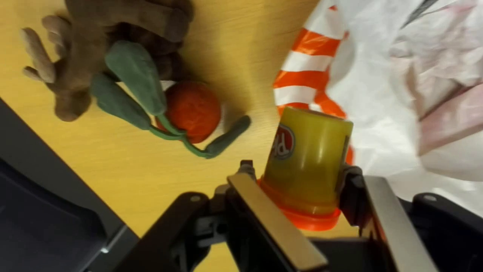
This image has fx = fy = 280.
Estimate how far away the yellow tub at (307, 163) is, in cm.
14.8
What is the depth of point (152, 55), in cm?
31.1
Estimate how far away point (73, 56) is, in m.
0.29
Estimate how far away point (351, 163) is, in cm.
29.3
